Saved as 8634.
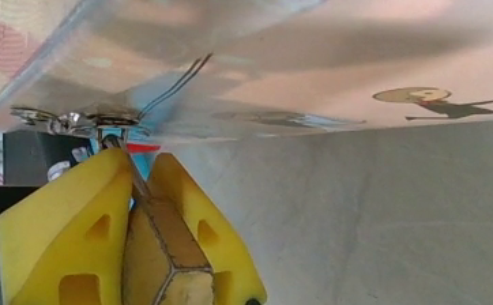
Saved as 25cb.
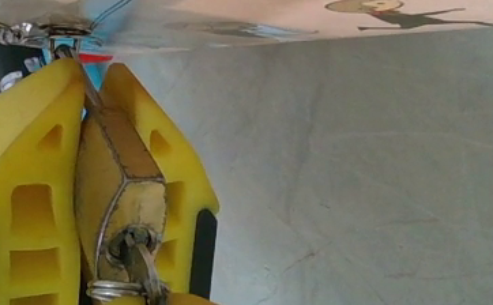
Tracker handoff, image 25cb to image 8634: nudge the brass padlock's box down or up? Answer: down
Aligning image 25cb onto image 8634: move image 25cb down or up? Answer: down
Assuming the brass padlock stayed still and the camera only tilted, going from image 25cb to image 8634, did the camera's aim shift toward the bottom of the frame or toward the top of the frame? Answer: toward the top of the frame
